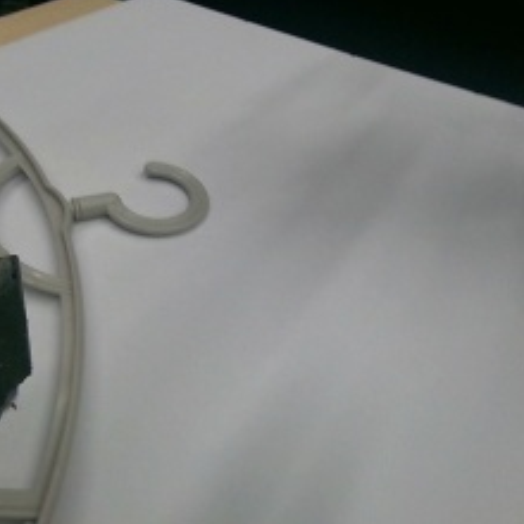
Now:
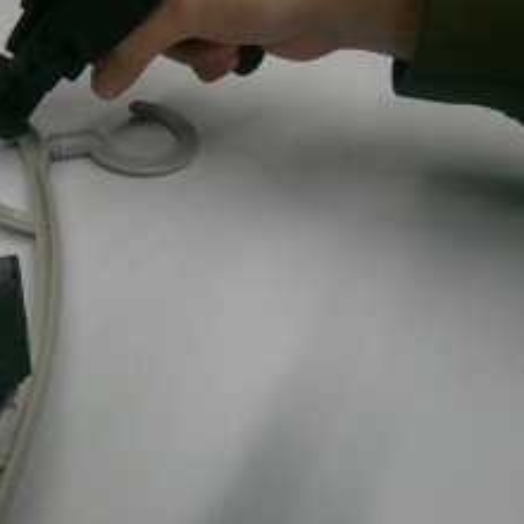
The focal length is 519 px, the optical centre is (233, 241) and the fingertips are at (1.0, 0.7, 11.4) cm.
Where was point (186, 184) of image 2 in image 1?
[200, 242]
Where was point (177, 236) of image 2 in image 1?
[189, 294]
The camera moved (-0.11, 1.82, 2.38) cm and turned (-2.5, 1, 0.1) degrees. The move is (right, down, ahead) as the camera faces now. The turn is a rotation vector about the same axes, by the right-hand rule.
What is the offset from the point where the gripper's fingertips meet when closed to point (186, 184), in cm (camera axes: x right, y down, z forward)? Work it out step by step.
Same point in image 1: (200, 242)
Lens distortion: small
Without the rotation = (200, 242) rotated by (2.5, -1, -0.1) degrees = (191, 219)
Disparity in y = 219 - 184 = 35 px
Pixels from centre = 219 - 241 = -22 px
Depth = (focal length × move down - pixels from centre × move ahead) / disparity = (519 × 1.82 - (-22) × 2.38) / 35 = (944.58 - (-52.36)) / 35 = 996.94 / 35 = 28.5 cm
Right of the camera = (x - centre x) × depth / focal length = (186 - 233) × 28.5 / 519 = -2.6 cm
Down from the camera = (y - centre y) × depth / focal length = (184 - 241) × 28.5 / 519 = -3.1 cm
Offset = (right, down, depth) - fingertips = (-2.6, -3.1, 28.5) - (1.0, 0.7, 11.4) = (-3.6, -3.8, 17.1) cm
Between the fingers? no
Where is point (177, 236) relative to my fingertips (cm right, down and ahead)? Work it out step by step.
Same point in image 1: (189, 294)
Lens distortion: small
Without the rotation = (189, 294) rotated by (2.5, -1, -0.1) degrees = (180, 271)
Disparity in y = 271 - 236 = 35 px
Pixels from centre = 271 - 241 = 30 px
Depth = (focal length × move down - pixels from centre × move ahead) / disparity = (519 × 1.82 - 30 × 2.38) / 35 = (944.58 - 71.4) / 35 = 873.18 / 35 = 24.9 cm
Right of the camera = (x - centre x) × depth / focal length = (177 - 233) × 24.9 / 519 = -2.7 cm
Down from the camera = (y - centre y) × depth / focal length = (236 - 241) × 24.9 / 519 = -0.2 cm
Offset = (right, down, depth) - fingertips = (-2.7, -0.2, 24.9) - (1.0, 0.7, 11.4) = (-3.7, -0.9, 13.5) cm
Between the fingers? no
